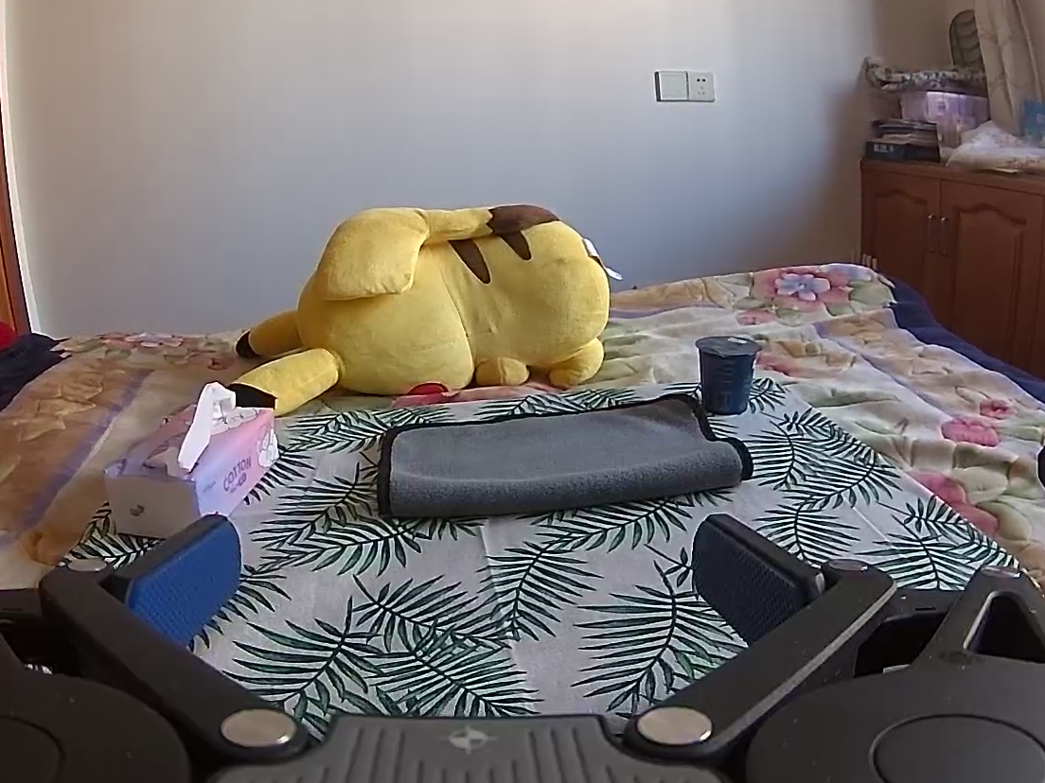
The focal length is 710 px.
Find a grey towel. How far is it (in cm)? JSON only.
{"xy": [635, 452], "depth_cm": 57.9}
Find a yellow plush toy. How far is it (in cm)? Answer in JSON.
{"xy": [477, 294], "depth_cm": 84.7}
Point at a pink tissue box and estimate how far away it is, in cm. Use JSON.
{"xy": [151, 498], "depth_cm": 48.5}
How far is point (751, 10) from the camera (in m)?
1.712
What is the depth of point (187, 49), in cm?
164.8
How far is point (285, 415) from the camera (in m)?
0.765
